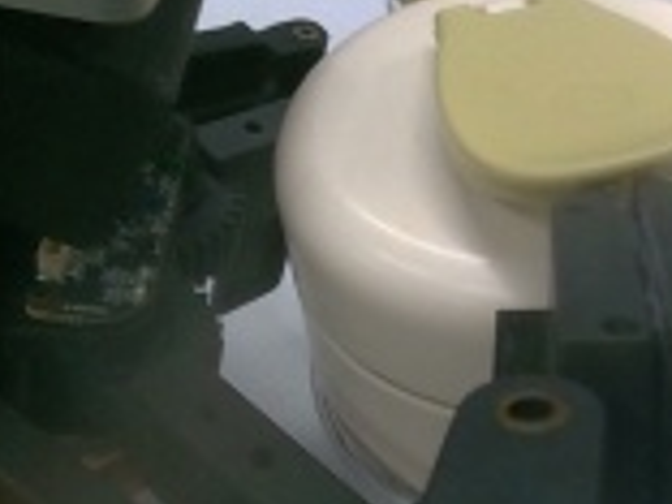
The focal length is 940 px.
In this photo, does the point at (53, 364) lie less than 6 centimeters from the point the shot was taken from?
No
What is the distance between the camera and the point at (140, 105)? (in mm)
110 millimeters
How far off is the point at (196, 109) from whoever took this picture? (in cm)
18.4 centimeters
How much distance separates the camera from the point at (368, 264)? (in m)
0.101 meters
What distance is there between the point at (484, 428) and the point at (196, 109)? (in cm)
12.9 centimeters
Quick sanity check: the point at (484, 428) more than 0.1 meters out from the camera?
No
